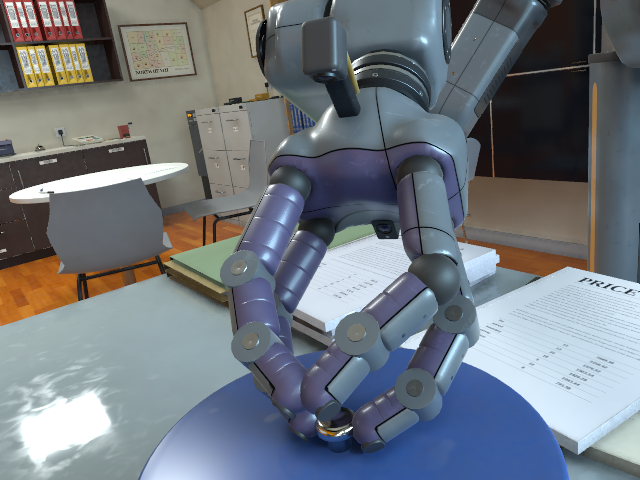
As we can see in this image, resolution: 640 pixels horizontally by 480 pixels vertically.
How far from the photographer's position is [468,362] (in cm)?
49.3

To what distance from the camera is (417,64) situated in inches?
12.47

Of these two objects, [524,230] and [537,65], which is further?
[524,230]

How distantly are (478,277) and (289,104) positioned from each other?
3.482m

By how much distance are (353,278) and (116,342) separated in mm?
337

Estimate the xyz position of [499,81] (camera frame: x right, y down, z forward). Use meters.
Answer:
(0.262, -0.231, 0.744)

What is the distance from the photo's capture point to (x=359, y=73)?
310mm

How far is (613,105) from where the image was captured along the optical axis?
2.879ft

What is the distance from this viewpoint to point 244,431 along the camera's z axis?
0.267 metres

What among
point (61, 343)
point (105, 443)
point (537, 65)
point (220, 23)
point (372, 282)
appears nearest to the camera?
point (105, 443)

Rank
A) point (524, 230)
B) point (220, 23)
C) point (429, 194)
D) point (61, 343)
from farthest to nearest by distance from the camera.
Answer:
point (220, 23), point (524, 230), point (61, 343), point (429, 194)

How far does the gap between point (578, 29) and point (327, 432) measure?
2306mm

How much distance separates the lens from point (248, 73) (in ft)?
16.002

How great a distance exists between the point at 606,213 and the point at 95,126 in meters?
4.832

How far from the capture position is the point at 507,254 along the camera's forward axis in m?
2.915

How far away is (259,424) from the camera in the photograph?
271mm

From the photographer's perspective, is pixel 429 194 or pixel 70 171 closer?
pixel 429 194

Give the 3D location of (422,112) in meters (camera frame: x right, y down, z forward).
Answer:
(0.058, -0.072, 0.289)

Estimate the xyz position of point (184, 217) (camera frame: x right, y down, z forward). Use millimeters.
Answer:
(-1367, -227, 5151)

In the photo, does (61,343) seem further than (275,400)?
Yes

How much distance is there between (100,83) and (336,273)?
4604mm

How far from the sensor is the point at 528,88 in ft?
7.548

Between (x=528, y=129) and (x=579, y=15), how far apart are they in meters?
0.503
